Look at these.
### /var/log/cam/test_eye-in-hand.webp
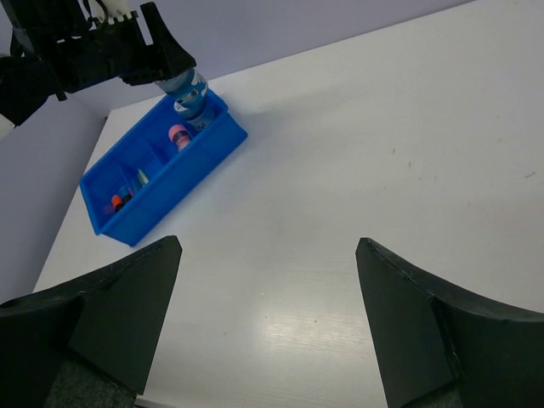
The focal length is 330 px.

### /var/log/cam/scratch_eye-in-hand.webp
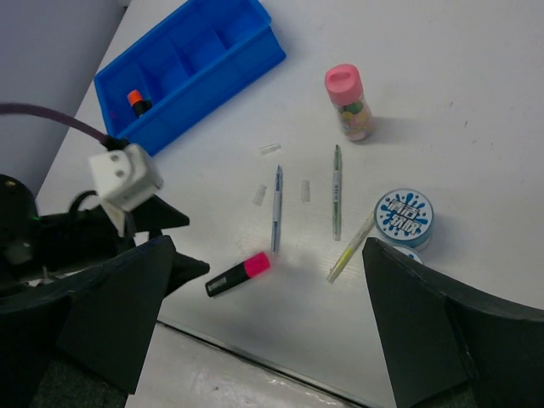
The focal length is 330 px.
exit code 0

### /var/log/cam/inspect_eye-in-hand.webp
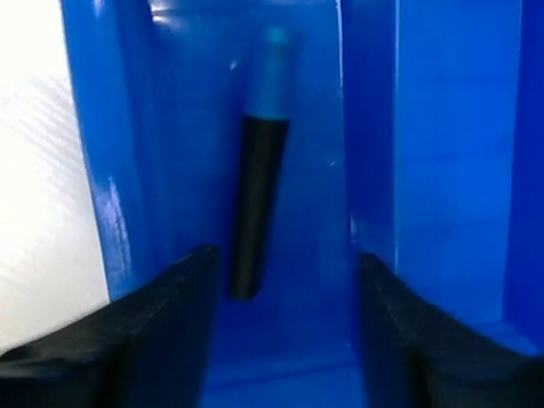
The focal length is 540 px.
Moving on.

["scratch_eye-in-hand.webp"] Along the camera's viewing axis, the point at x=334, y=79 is 15.5 inches out.
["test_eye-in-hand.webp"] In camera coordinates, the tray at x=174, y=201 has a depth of 26.6 inches.
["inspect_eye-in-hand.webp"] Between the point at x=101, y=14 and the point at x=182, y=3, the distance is 3.1 inches.
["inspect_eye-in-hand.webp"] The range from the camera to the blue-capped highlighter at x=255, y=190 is 8.2 inches.
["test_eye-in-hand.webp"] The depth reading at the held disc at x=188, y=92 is 24.0 inches.
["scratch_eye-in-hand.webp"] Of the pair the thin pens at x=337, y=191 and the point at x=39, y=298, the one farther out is the thin pens at x=337, y=191.
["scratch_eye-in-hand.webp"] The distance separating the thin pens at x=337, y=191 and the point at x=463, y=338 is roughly 16.2 inches.
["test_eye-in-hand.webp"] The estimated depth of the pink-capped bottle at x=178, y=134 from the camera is 28.0 inches.
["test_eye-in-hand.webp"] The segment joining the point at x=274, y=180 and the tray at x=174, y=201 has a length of 8.7 inches.
